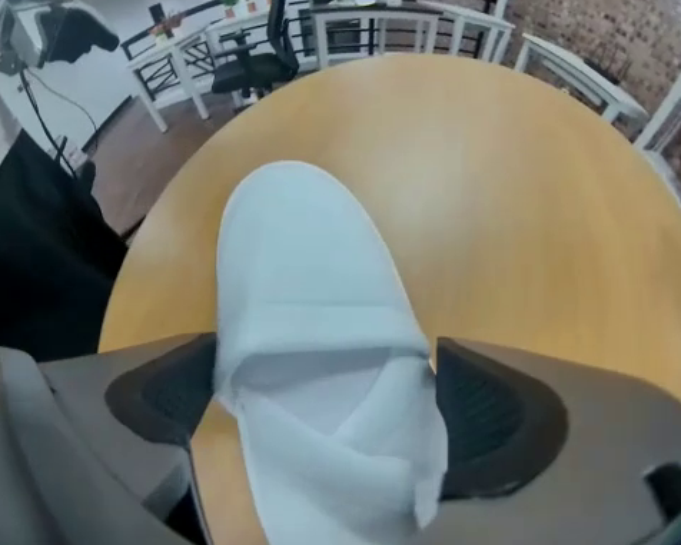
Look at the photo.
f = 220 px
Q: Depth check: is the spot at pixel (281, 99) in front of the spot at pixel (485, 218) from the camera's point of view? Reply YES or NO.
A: NO.
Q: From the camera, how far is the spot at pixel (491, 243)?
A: 16.3 centimeters.
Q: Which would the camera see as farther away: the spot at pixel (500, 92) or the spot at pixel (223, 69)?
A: The spot at pixel (223, 69).
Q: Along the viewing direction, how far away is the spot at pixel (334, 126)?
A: 21.5 centimeters.
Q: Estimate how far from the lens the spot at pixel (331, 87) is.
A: 24.7 centimeters.
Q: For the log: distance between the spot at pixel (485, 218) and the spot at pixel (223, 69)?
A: 196.6 centimeters.
